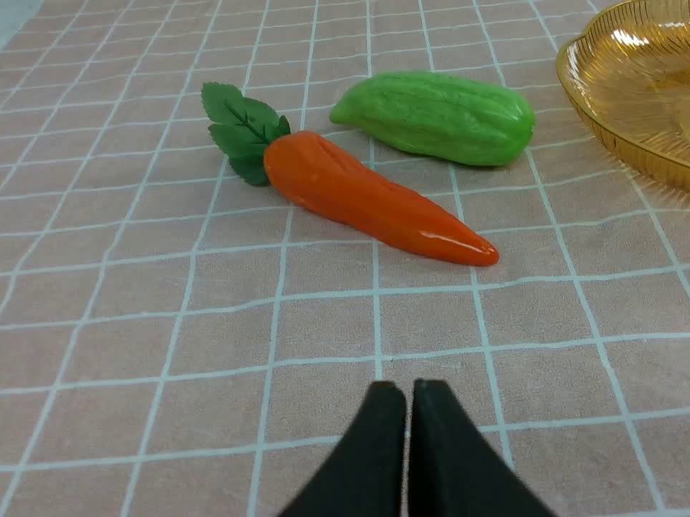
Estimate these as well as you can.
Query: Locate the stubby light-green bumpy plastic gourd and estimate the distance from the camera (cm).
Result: (x=436, y=116), 36.0 centimetres
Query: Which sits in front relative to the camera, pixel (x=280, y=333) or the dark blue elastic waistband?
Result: Not in frame.
